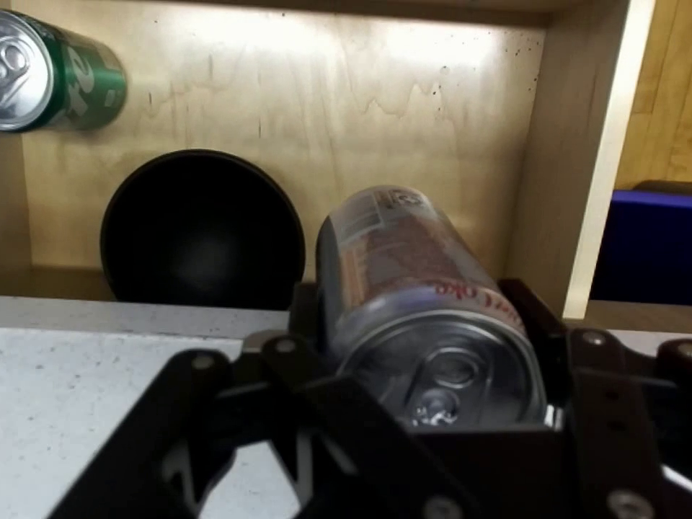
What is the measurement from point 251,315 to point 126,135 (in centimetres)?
17.4

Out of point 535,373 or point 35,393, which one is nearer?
point 535,373

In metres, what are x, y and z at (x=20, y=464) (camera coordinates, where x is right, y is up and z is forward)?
(-0.150, -0.094, 0.233)

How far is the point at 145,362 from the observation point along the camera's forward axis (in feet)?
0.732

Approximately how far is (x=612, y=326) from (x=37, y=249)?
39.3cm

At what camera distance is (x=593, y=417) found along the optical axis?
95 millimetres

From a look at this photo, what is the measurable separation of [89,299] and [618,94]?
323 millimetres

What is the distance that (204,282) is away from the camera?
0.347 metres

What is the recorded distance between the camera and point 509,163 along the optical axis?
1.203 ft

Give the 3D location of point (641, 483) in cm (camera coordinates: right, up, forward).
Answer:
(4.1, -3.1, 7.7)

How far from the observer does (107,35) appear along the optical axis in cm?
32.4

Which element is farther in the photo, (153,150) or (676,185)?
(676,185)

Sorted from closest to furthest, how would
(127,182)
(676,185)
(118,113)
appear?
1. (127,182)
2. (118,113)
3. (676,185)

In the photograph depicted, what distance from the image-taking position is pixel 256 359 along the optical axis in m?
0.124

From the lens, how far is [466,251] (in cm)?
16.0

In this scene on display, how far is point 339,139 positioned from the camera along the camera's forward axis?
1.159 feet

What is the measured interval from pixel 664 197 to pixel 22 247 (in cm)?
63.6

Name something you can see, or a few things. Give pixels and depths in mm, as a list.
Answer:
- Diet Coke can (414, 280): 135 mm
- green Sprite can (83, 79): 262 mm
- black bowl (202, 230): 337 mm
